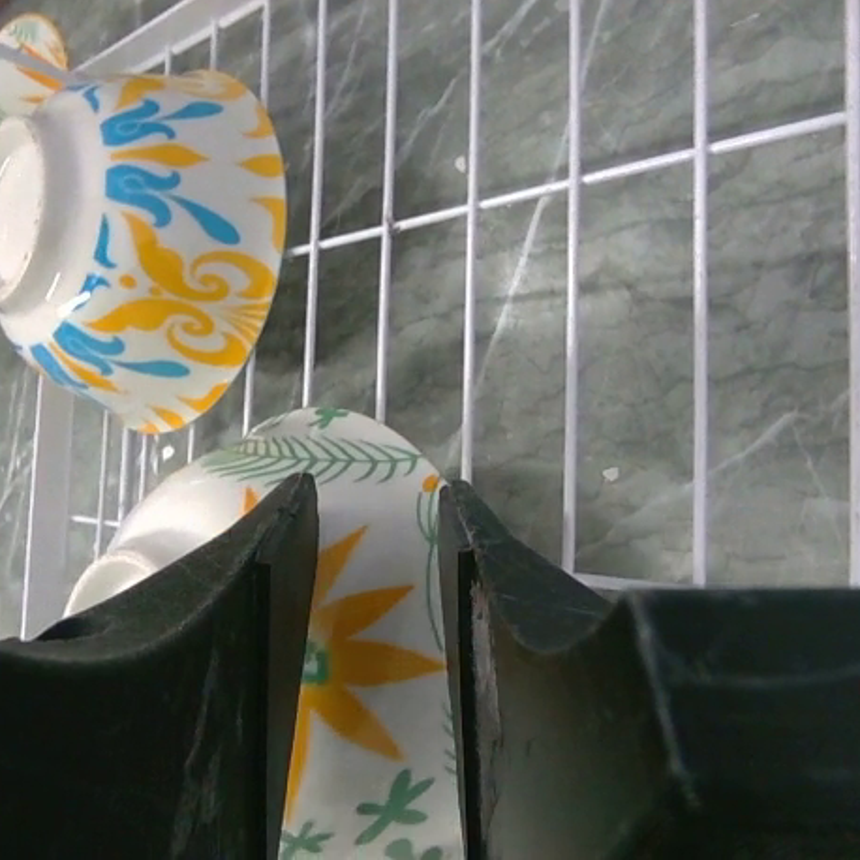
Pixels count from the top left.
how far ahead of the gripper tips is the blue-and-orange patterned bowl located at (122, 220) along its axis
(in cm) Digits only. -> 7.9
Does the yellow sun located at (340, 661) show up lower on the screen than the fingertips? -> yes
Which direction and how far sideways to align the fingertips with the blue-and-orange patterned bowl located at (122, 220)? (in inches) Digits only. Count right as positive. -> -2.8
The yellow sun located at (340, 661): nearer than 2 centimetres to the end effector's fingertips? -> no
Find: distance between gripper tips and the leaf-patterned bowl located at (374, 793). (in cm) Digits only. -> 5.7
